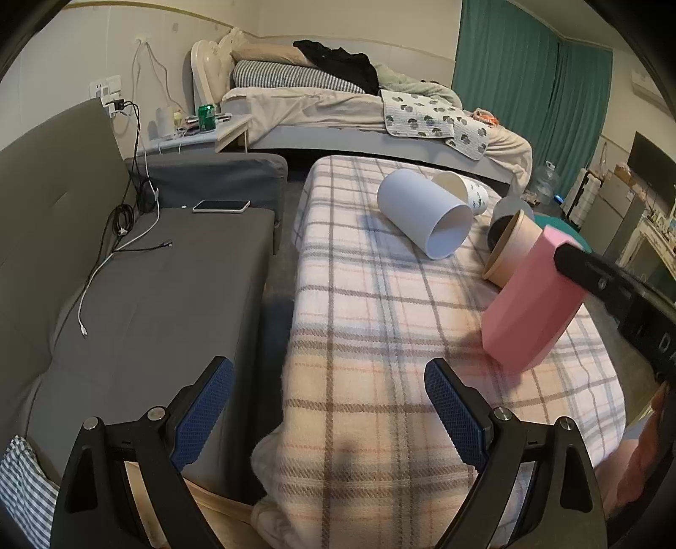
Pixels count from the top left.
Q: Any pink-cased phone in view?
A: No.
Q: Need depth of pixel (134,278) from the camera. No need to be exact.
A: Approximately 476mm.
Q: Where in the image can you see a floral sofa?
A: Not in frame.
Q: Which is at less depth: pixel (270,145) or the phone?
A: The phone.
Q: Looking at this photo, what's the depth of pixel (297,93)? No need to be exact.
A: Approximately 1090mm.
Q: The grey sofa located at (140,296) or pixel (516,340): which one is nearer the camera?
A: Pixel (516,340).
